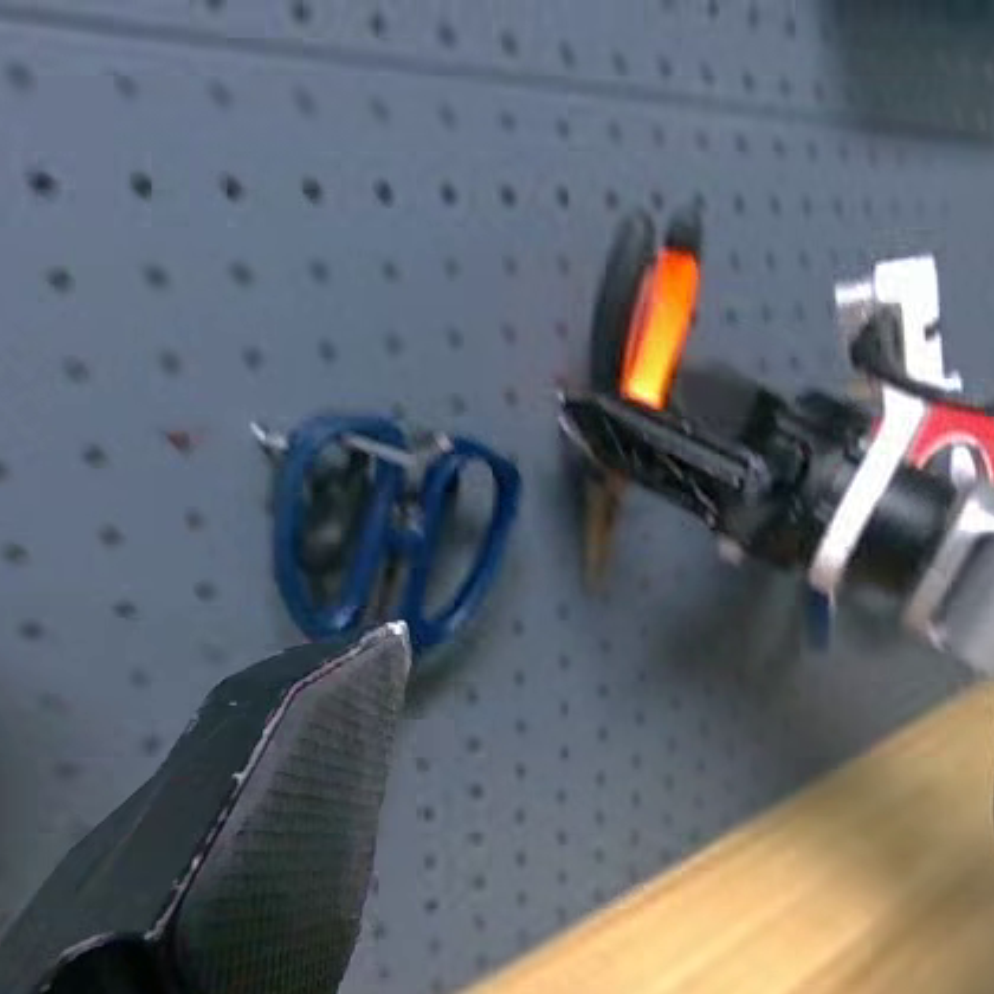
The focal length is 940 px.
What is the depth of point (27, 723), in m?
0.271
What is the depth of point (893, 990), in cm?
45.2
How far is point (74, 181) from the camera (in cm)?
23.8
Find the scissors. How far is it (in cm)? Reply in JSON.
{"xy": [368, 495], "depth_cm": 30.2}
